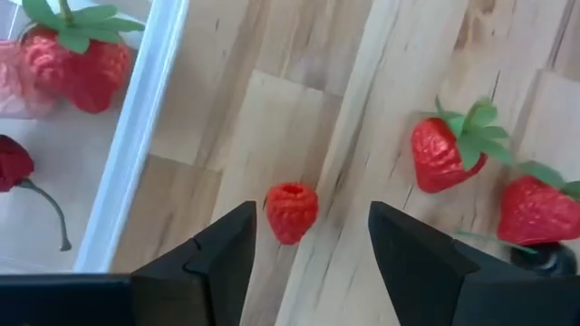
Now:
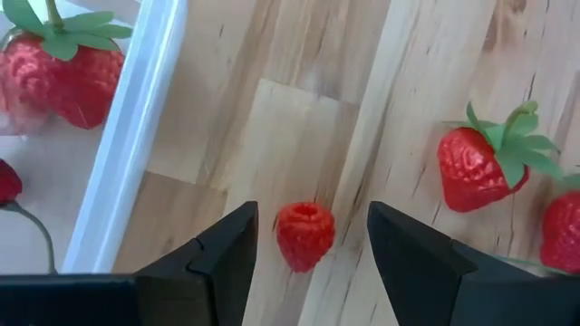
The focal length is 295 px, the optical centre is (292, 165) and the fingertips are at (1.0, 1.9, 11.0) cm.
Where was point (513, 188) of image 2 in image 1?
[469, 172]
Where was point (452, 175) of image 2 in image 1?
[421, 160]
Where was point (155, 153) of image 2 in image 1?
[157, 137]
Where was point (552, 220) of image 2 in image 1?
[508, 200]
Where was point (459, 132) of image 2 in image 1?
[428, 122]
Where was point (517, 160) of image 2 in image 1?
[475, 148]
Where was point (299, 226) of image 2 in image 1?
[286, 203]
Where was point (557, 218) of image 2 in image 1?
[512, 199]
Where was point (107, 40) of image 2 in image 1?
[114, 33]
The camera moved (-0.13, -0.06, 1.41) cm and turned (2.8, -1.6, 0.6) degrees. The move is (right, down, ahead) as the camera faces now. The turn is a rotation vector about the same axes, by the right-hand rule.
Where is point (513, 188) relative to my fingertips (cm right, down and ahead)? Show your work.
In image 1: (469, 172)
Lens distortion: small
Corrected for the turn = (469, 172) rotated by (-2.8, 1.6, -0.6) degrees = (481, 185)
Disparity in x = 481 - 513 = -32 px
Pixels from centre = 481 - 292 = 189 px
Depth = (focal length × move right - pixels from centre × move ahead) / disparity = (295 × (-0.13) - 189 × 1.41) / (-32) = (-38.35 - 266.49) / (-32) = -304.84 / (-32) = 9.5 cm
Right of the camera = (x - centre x) × depth / focal length = (513 - 292) × 9.5 / 295 = 7.1 cm
Down from the camera = (y - centre y) × depth / focal length = (188 - 165) × 9.5 / 295 = 0.7 cm
Offset = (right, down, depth) - fingertips = (7.1, 0.7, 9.5) - (1.0, 1.9, 11.0) = (6.1, -1.2, -1.5) cm
Between the fingers? no
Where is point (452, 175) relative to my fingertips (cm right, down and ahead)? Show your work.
In image 1: (421, 160)
Lens distortion: small
Corrected for the turn = (421, 160) rotated by (-2.8, 1.6, -0.6) degrees = (431, 173)
Disparity in x = 431 - 452 = -21 px
Pixels from centre = 431 - 292 = 139 px
Depth = (focal length × move right - pixels from centre × move ahead) / disparity = (295 × (-0.13) - 139 × 1.41) / (-21) = (-38.35 - 195.99) / (-21) = -234.34 / (-21) = 11.2 cm
Right of the camera = (x - centre x) × depth / focal length = (452 - 292) × 11.2 / 295 = 6.1 cm
Down from the camera = (y - centre y) × depth / focal length = (175 - 165) × 11.2 / 295 = 0.4 cm
Offset = (right, down, depth) - fingertips = (6.1, 0.4, 11.2) - (1.0, 1.9, 11.0) = (5.1, -1.5, 0.2) cm
Between the fingers? no
